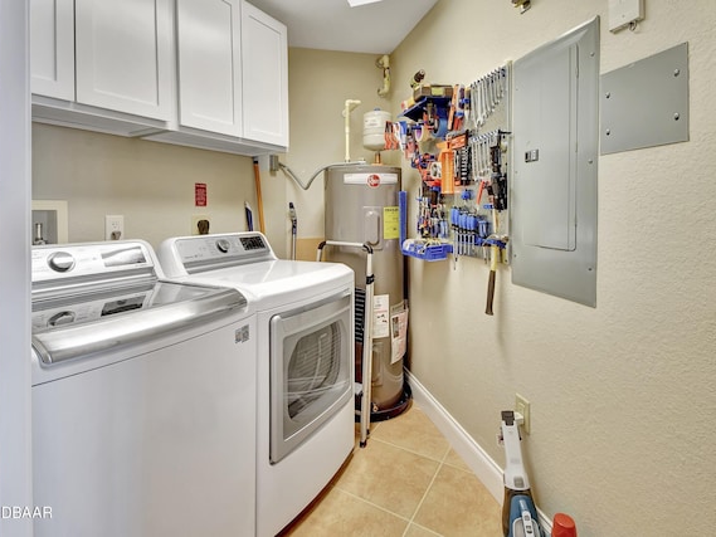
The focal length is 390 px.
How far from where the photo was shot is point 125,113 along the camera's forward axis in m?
1.50

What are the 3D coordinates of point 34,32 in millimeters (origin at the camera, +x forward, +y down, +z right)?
(1244, -762, -1042)

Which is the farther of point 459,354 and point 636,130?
point 459,354

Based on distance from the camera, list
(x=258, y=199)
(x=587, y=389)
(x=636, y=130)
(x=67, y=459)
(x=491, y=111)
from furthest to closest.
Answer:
(x=258, y=199) → (x=491, y=111) → (x=587, y=389) → (x=636, y=130) → (x=67, y=459)

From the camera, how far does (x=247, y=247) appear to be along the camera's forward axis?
2.10 m

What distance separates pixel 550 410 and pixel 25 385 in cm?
153

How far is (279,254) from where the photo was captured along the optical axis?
267cm

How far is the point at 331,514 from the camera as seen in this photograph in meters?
1.65

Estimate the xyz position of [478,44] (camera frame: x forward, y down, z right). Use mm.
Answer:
(1816, -1040, 560)

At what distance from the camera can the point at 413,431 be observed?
7.59ft

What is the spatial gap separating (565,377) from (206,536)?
127cm

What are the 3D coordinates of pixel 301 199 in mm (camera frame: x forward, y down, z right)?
(2728, -486, -398)

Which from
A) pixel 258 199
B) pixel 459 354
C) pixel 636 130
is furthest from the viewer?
pixel 258 199

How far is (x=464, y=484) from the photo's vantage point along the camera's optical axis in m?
1.85

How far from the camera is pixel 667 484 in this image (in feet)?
3.40

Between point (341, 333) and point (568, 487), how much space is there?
3.45 ft

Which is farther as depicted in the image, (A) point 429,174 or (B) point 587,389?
(A) point 429,174

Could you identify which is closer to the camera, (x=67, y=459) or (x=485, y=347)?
(x=67, y=459)

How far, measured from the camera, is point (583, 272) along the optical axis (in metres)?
1.27

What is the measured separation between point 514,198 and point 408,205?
1094 millimetres

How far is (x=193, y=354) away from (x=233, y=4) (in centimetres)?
173

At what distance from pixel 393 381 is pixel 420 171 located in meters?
1.33

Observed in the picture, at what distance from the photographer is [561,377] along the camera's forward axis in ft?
4.53
